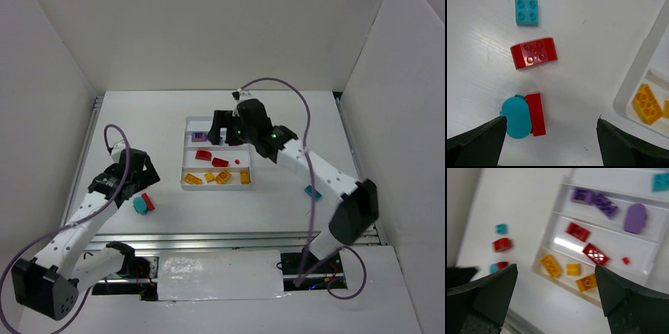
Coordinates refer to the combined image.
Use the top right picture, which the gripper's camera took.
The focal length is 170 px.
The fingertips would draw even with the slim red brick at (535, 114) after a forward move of 59 millimetres.
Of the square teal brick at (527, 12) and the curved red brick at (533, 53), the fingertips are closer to the curved red brick.
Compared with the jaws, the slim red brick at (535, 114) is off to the left.
